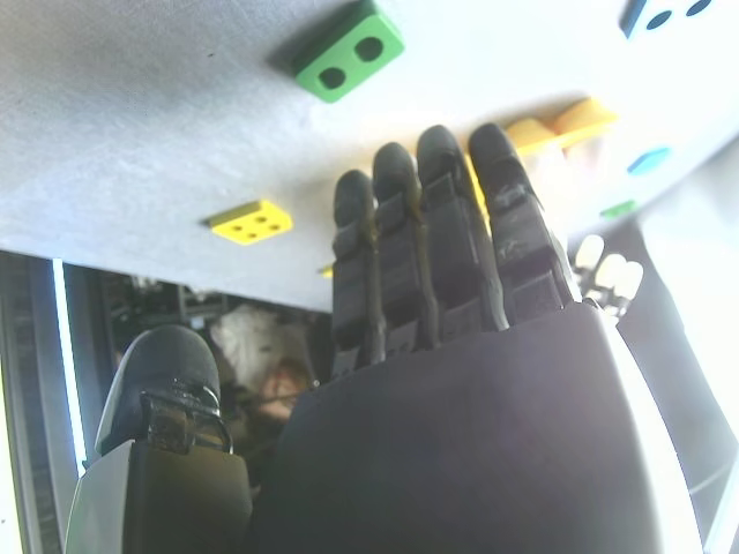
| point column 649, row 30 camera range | 18.4 centimeters |
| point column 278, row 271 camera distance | 37.3 centimeters |
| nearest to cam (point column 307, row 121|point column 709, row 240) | point column 307, row 121 |
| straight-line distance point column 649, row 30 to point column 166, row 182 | 25.5 centimeters |
